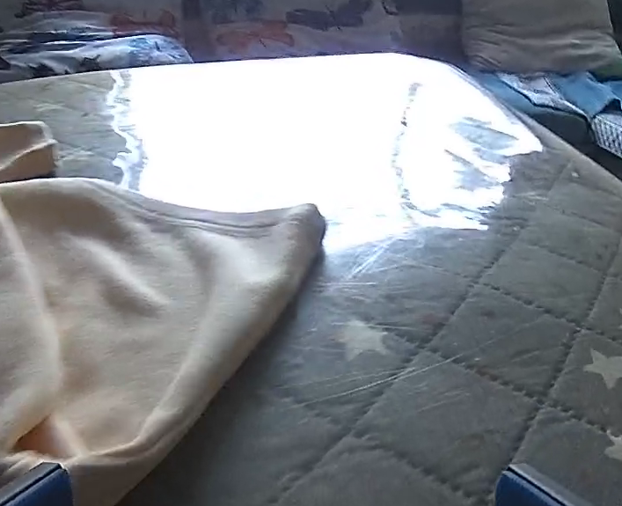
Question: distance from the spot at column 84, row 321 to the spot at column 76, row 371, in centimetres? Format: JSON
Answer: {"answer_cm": 2.8}

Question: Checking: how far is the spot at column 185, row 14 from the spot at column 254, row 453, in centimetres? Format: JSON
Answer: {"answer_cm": 186.1}

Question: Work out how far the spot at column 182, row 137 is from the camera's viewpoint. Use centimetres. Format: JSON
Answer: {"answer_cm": 42.9}

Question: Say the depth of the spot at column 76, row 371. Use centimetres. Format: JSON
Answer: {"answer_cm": 21.5}

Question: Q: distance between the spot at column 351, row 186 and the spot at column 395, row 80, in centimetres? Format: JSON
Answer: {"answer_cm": 23.6}

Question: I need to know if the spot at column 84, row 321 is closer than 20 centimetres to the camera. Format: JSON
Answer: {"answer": false}

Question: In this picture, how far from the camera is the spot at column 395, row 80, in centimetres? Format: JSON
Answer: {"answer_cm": 56.6}

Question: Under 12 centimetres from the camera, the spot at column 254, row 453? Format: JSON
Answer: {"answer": false}

